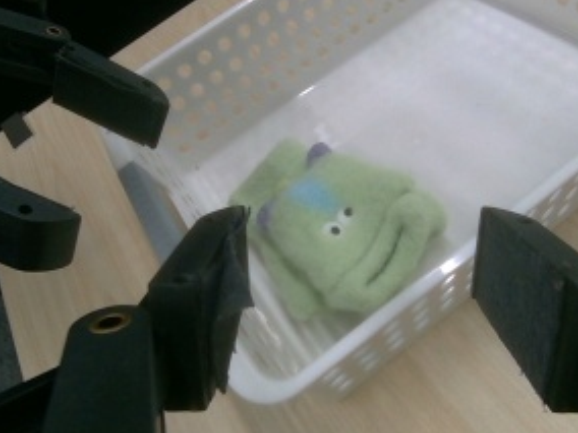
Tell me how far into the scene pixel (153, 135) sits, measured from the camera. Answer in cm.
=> 17.1 cm.
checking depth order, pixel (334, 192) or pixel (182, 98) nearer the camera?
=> Pixel (334, 192).
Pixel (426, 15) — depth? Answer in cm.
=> 32.4 cm.
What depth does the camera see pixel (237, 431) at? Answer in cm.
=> 22.6 cm.
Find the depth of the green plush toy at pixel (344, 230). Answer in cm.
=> 21.3 cm.
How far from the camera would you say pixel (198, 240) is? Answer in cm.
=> 8.4 cm.
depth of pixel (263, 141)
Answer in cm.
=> 31.5 cm.
